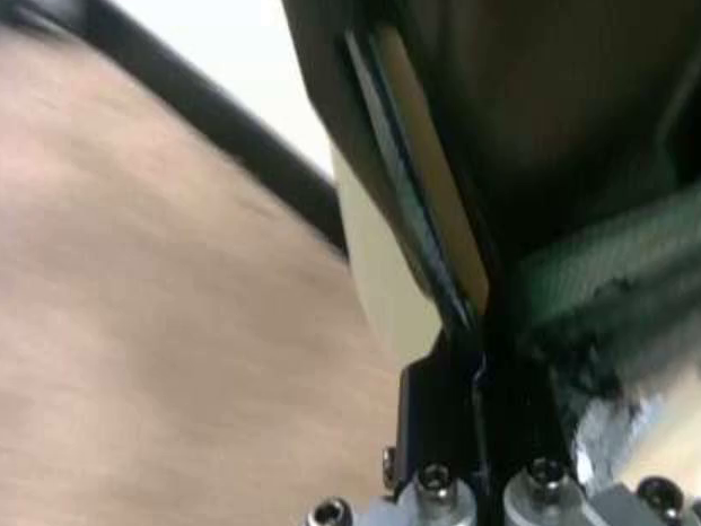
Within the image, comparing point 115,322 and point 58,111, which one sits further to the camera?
point 58,111

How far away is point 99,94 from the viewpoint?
0.630m

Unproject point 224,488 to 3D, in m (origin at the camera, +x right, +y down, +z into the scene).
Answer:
(-0.084, 0.114, 0.379)

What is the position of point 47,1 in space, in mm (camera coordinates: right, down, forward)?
(-348, -227, 697)

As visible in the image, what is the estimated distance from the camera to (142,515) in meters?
0.351

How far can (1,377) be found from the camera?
1.265 feet

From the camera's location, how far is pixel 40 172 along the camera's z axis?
0.525 metres

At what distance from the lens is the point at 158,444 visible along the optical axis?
38.4 centimetres

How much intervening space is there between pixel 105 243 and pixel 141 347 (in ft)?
0.315

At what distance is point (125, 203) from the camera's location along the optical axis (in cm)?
52.6

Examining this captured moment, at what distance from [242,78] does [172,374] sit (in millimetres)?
301

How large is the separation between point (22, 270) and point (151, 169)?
0.496 feet

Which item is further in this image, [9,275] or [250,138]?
[250,138]

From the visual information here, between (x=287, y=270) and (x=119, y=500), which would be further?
(x=287, y=270)

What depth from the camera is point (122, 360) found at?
16.44 inches

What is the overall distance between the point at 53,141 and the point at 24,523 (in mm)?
314

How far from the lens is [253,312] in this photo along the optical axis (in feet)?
1.594

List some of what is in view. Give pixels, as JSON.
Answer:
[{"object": "bin", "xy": [384, 300]}]
